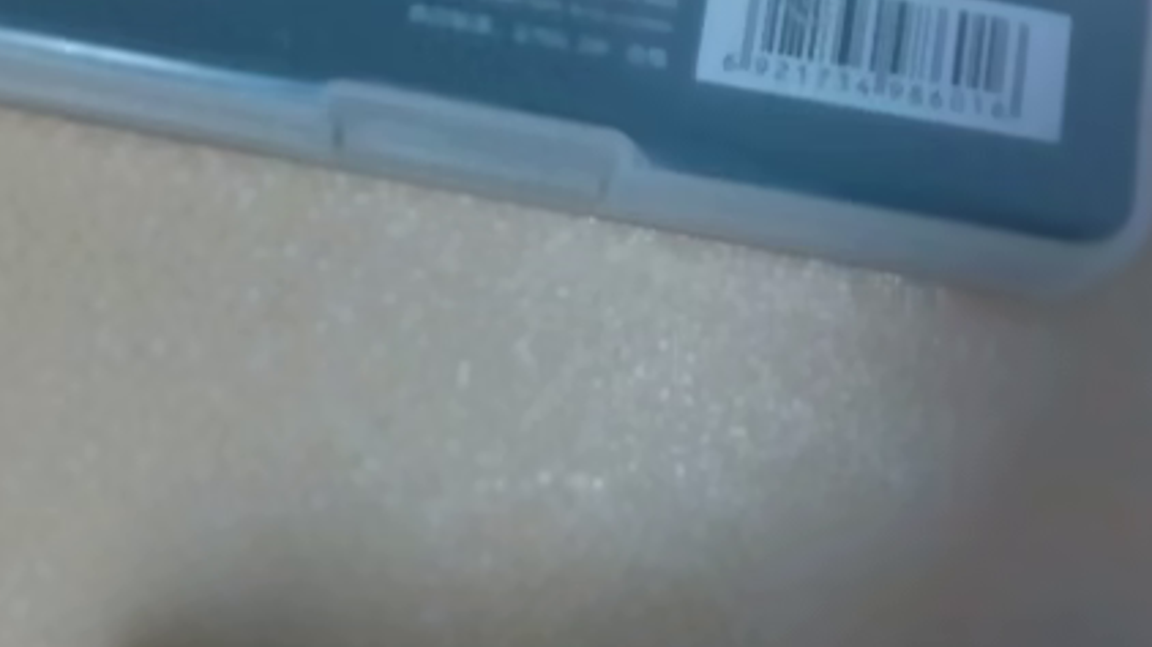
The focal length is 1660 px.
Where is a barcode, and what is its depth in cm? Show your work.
Position in the image: (806, 34)
Endpoints: (707, 16), (1065, 78)
Span in the image = sqrt((1065 - 707)**2 + (78 - 16)**2) = 363 px
Actual span ~ 3.0 cm
Depth = focal length * actual span / span in the image = 1660 * 3.0 / 363 = 13.7 cm
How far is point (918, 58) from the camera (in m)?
0.141
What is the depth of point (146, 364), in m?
0.145
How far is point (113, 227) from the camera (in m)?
0.147
